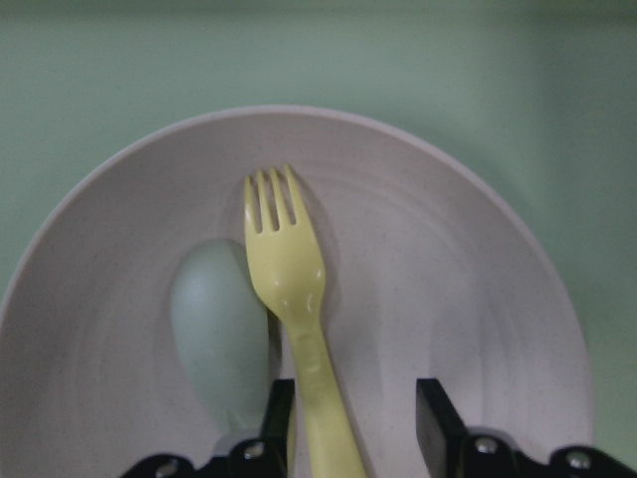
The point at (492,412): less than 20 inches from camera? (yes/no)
yes

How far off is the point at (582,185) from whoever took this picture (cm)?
16.9 centimetres from the camera.

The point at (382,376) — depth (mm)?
Maybe 172 millimetres.

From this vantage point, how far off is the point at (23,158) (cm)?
Roughly 18.2 centimetres from the viewpoint.

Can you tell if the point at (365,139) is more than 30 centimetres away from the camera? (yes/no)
no

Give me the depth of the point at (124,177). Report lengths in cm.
15.6 centimetres from the camera.

